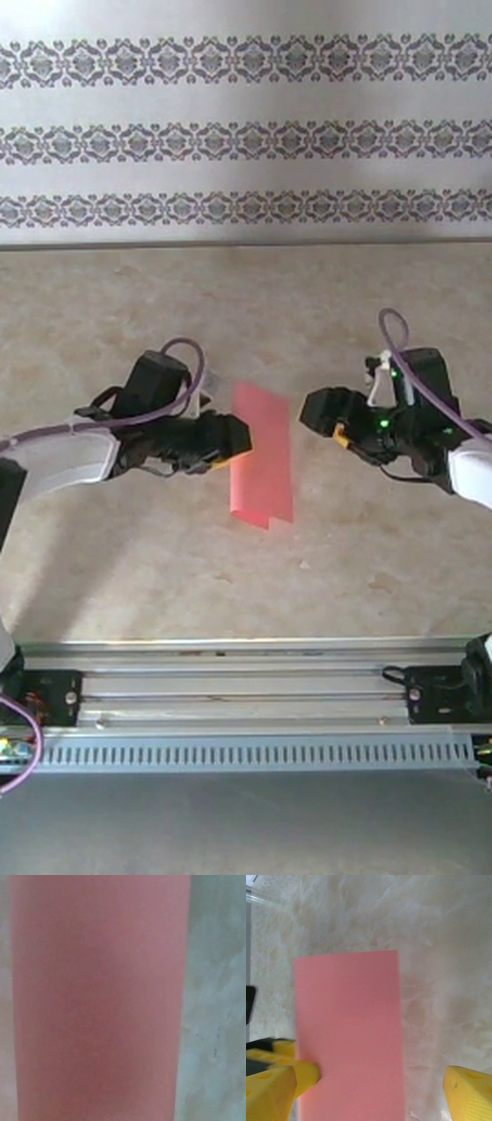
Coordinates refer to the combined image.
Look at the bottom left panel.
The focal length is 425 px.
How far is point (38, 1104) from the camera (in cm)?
6.1
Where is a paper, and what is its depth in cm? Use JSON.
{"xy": [99, 1051], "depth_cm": 5.6}
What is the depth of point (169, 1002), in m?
0.059
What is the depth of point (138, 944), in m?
0.054
